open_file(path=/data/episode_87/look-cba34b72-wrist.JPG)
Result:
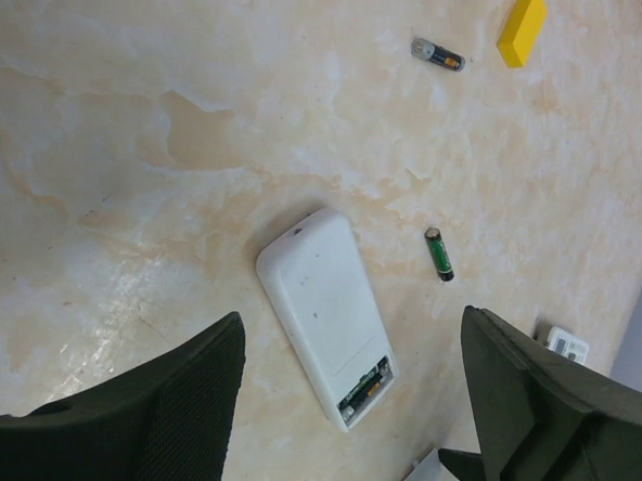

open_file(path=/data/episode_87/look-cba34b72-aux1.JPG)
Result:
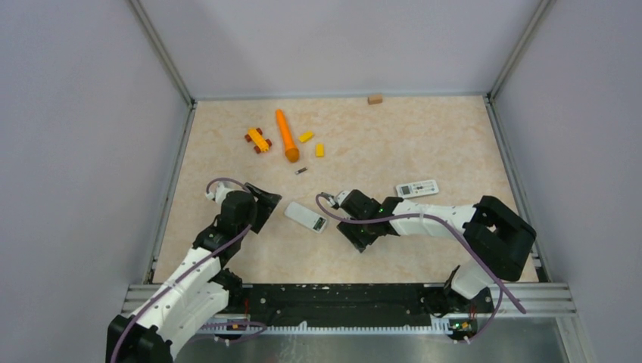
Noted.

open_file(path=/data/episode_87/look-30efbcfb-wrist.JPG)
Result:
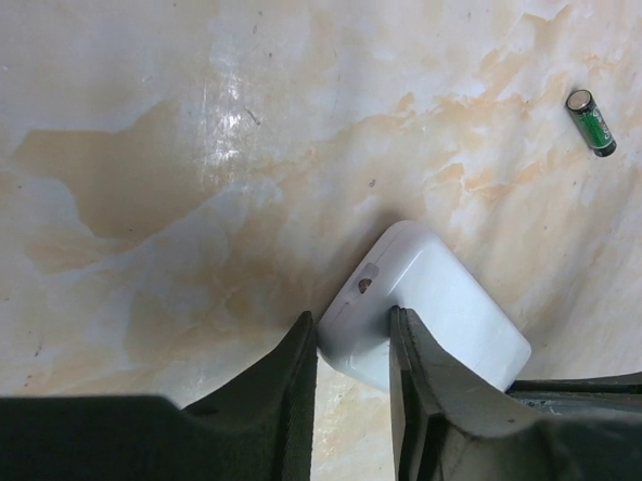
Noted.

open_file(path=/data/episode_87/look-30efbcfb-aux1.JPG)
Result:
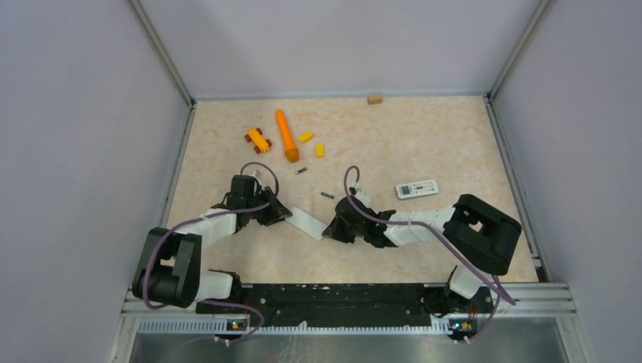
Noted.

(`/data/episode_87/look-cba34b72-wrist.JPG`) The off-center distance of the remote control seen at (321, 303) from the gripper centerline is 0.020 m left.
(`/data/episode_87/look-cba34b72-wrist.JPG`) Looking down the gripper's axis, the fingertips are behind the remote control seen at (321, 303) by 0.055 m.
